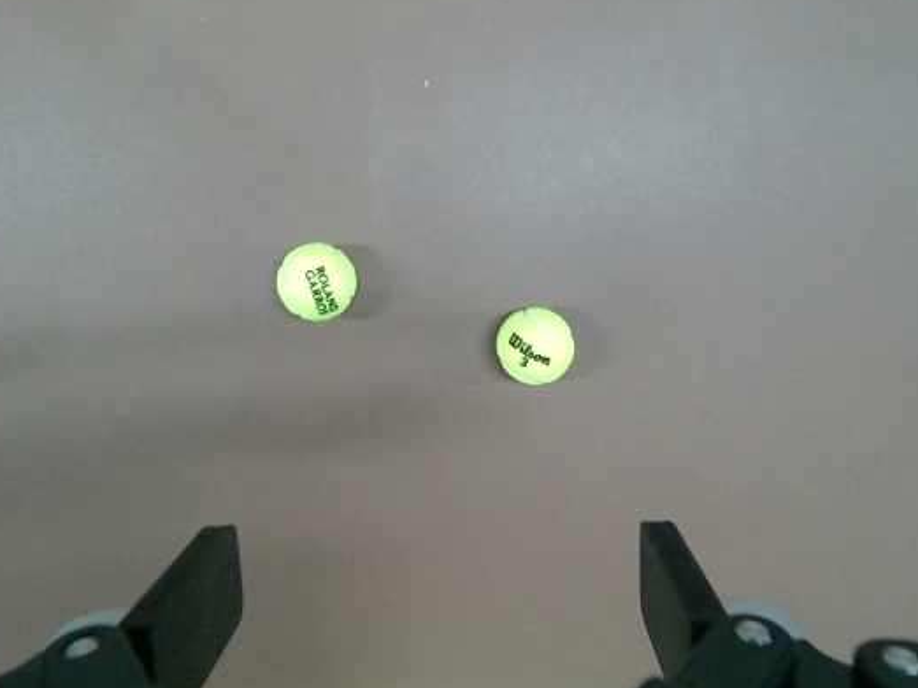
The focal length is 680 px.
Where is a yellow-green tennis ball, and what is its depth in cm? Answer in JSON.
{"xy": [315, 274], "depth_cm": 56.9}
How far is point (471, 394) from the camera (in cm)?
64.1
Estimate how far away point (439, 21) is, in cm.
60.3
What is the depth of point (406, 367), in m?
0.638
